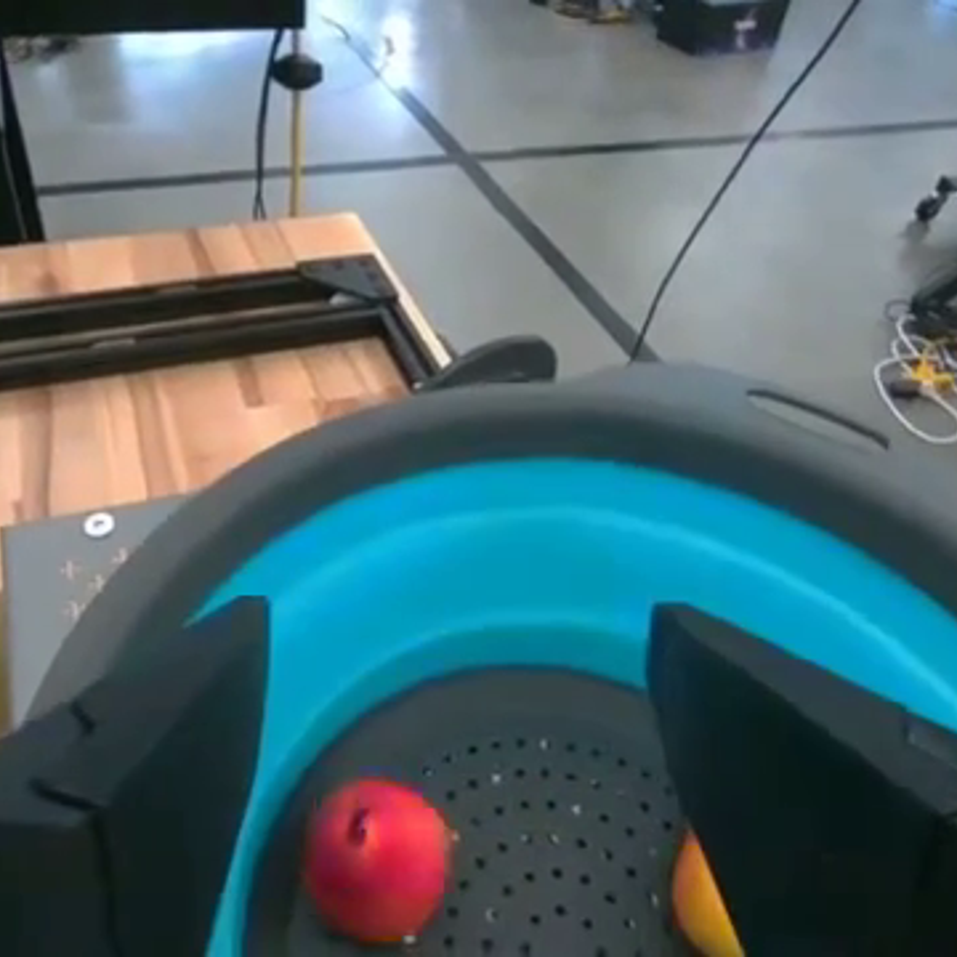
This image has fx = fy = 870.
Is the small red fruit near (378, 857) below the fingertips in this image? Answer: yes
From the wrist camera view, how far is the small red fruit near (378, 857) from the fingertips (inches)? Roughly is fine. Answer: roughly 4 in
